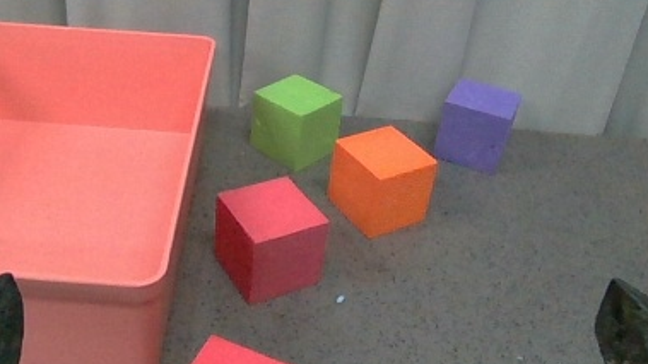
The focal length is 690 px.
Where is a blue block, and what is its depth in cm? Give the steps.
Pixel: (479, 110)
Opposite edges: (461, 165), (488, 84)
Span in the image = sqrt((488 - 461)**2 + (165 - 84)**2) = 85 px
Actual span ~ 8.4 cm
Distance = focal length * actual span / span in the image = 690 * 8.4 / 85 = 68.2 cm
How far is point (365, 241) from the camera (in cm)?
56.2
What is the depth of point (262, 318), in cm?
48.2
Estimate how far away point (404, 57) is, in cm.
70.3
